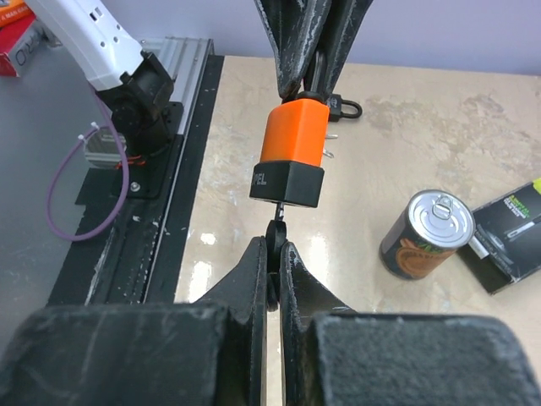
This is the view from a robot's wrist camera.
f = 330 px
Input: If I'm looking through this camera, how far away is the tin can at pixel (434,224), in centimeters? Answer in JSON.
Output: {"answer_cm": 36.2}
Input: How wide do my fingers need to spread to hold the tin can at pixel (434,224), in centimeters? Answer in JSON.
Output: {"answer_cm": 6.8}
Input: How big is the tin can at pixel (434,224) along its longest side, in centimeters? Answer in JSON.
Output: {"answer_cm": 12.2}
